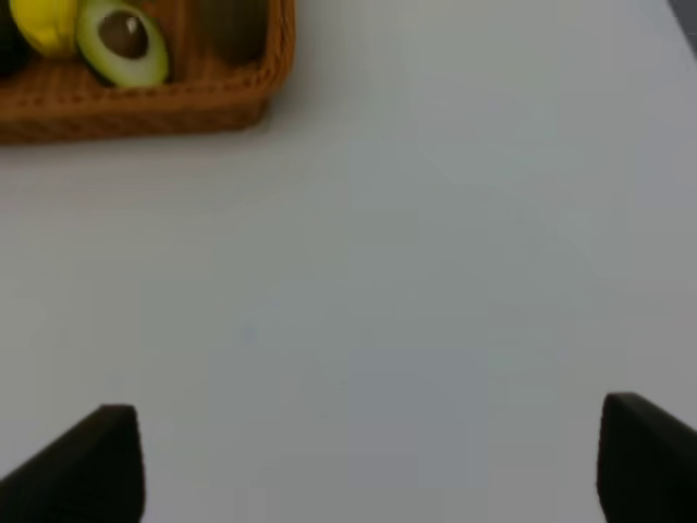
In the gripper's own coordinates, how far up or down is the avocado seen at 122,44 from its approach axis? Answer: 4.0 cm up
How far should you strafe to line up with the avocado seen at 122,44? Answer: 16.3 cm left
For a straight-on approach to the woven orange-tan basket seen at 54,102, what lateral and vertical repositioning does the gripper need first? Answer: 19.3 cm left, 0.7 cm up
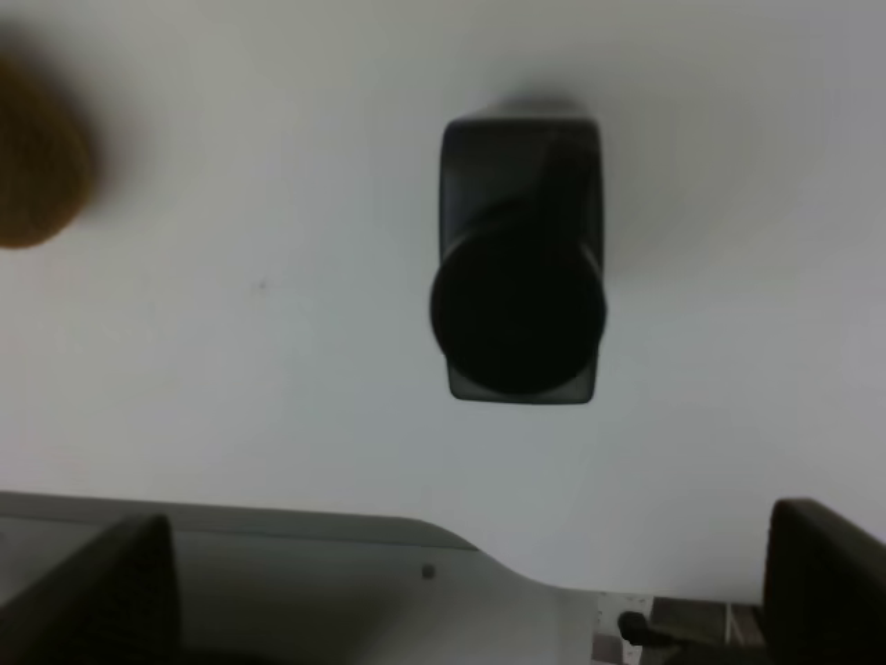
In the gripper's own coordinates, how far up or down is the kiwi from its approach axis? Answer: 2.6 cm up
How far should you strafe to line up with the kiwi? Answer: 12.7 cm left
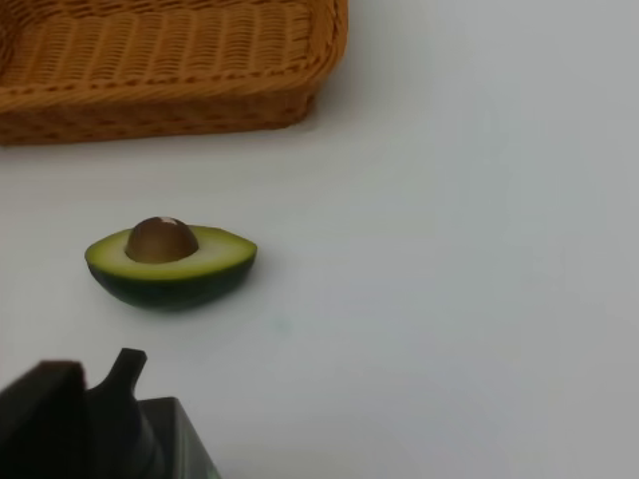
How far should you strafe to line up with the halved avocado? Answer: 8.8 cm left
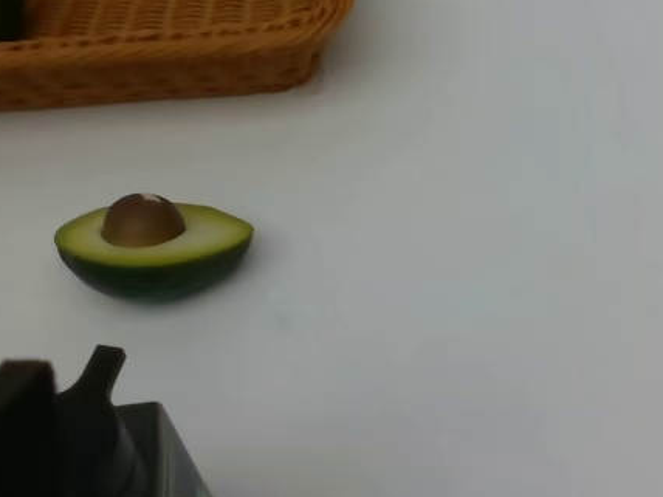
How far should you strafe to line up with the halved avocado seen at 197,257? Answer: 7.8 cm left
